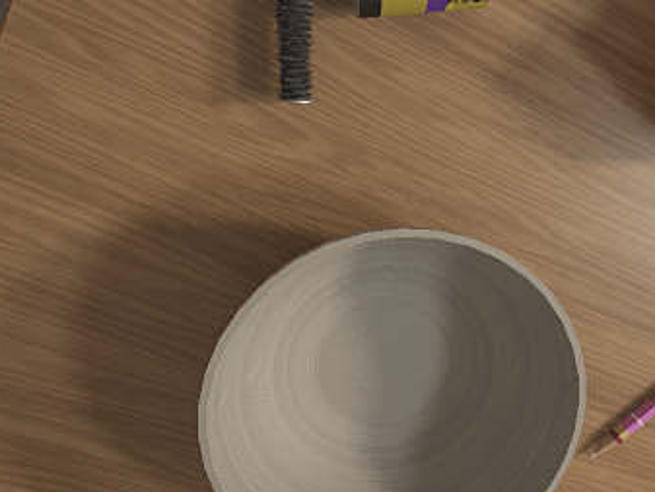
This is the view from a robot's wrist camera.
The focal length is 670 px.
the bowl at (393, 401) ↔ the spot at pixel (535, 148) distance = 5.2 inches
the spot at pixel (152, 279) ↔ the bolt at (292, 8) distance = 4.9 inches
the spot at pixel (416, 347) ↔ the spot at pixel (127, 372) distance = 5.0 inches
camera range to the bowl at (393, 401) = 12.2 inches
